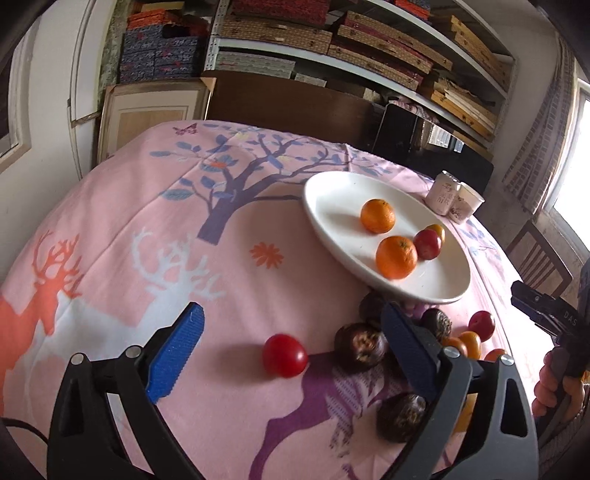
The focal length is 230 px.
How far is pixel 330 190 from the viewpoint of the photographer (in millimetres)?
322

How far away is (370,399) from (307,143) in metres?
0.508

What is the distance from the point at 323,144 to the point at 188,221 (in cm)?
41.3

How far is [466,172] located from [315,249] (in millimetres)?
1466

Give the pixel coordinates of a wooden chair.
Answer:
[538,258]

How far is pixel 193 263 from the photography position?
0.189 m

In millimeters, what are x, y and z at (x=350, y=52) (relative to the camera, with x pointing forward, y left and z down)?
(801, -292, -945)

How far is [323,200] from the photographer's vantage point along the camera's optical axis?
0.301 m

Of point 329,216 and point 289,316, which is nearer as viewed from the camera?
point 289,316

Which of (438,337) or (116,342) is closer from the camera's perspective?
(116,342)

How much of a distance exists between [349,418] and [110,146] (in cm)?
143.8

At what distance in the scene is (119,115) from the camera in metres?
0.790

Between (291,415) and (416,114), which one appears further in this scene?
(416,114)

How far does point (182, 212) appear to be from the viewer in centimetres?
23.3

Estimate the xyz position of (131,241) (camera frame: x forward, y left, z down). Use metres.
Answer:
(0.178, 0.153, -0.001)

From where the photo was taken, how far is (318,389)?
0.448 ft

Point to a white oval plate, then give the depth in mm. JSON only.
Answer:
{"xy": [331, 207], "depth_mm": 301}

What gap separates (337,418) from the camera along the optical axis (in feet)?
0.397

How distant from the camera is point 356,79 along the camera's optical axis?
3.251 feet

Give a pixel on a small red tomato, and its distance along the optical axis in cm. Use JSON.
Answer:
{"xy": [284, 355], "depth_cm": 12.7}
